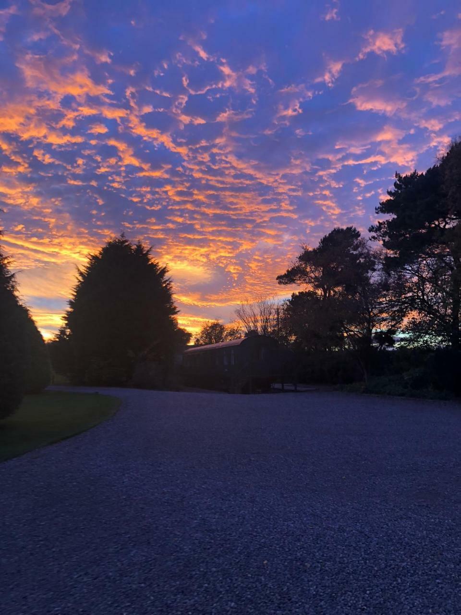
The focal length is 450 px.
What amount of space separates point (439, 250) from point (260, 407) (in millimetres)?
10143

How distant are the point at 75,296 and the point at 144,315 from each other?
14.9ft

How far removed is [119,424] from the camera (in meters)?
9.55

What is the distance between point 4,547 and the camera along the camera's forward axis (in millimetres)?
3527

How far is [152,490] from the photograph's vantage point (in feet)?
16.4

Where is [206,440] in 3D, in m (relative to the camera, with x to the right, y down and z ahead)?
(-0.43, 2.36, 8.03)

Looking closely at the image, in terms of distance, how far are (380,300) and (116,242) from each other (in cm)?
1530

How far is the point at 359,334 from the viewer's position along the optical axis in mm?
21359

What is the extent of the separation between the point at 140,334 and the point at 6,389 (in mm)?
16557

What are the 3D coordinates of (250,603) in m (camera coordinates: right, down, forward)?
(0.12, 1.78, 2.72)

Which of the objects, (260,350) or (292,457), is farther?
(260,350)

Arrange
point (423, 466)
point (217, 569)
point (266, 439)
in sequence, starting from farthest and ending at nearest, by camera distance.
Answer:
point (266, 439), point (423, 466), point (217, 569)

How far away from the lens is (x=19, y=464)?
6121mm

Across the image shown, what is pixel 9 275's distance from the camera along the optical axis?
9.26 m

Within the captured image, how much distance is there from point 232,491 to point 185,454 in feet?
6.67

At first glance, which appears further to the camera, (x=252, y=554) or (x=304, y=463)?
(x=304, y=463)

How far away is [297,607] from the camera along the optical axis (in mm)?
2689

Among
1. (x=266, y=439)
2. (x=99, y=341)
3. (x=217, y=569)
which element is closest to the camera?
(x=217, y=569)

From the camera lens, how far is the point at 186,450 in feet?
23.5

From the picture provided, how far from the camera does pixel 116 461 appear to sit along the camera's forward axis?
6.38m

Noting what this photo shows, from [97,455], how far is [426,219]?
17.7m

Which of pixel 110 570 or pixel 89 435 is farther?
pixel 89 435

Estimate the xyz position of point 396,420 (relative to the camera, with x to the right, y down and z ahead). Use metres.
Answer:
(3.98, 2.69, 10.80)
